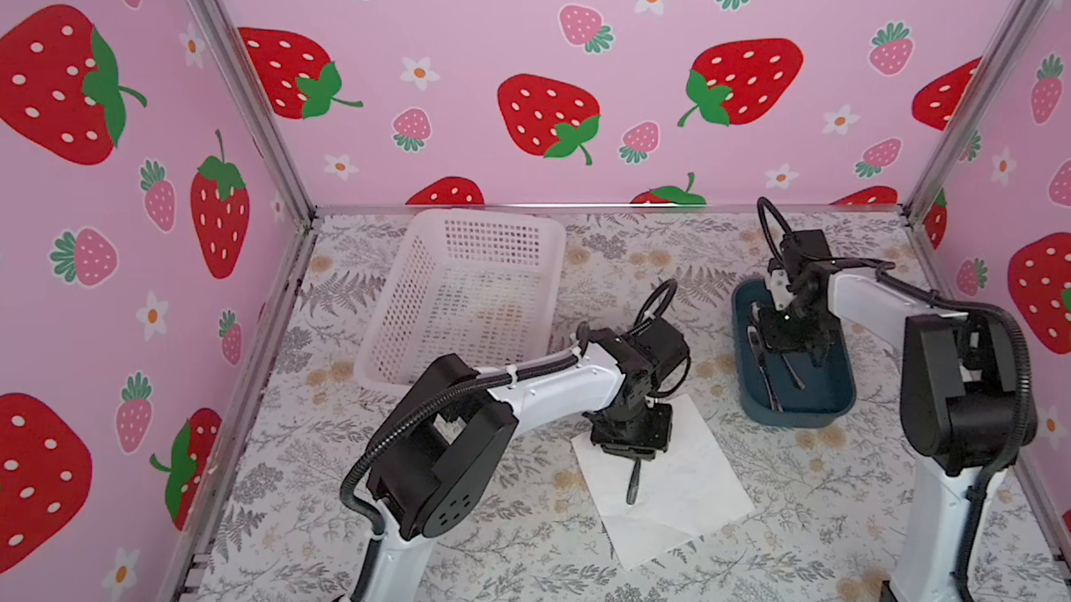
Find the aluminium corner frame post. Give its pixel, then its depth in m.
(297, 164), 1.194 m
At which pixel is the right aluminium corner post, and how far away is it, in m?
(1004, 85), 1.036 m
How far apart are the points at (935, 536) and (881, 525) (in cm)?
28.2
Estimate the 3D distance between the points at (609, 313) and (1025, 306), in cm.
63.8
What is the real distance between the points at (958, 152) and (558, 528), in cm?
94.3
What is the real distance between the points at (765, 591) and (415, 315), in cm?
65.1
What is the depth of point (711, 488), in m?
0.90
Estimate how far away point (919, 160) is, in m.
1.20
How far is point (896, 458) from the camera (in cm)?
92.7
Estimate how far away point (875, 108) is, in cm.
112.1
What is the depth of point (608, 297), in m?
1.12
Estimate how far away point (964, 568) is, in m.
0.61
